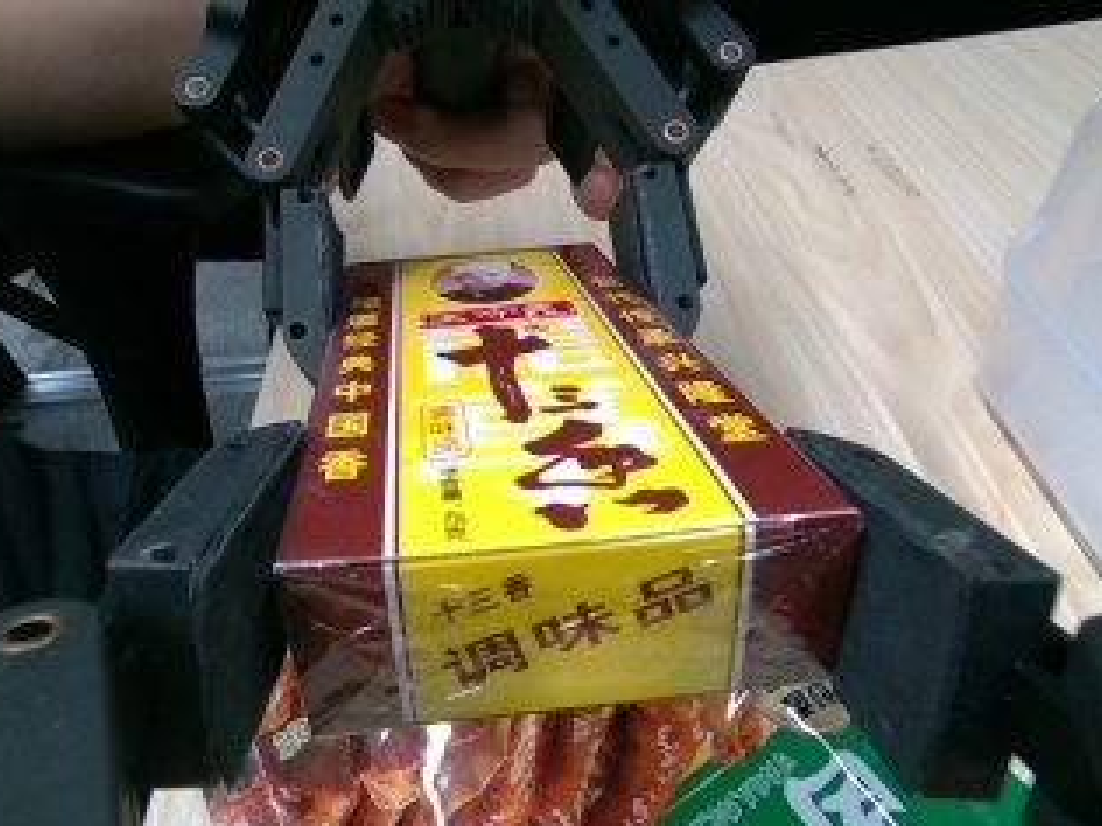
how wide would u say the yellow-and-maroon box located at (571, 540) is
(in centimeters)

5.4 cm

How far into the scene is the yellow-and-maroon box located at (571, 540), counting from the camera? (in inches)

2.8 in

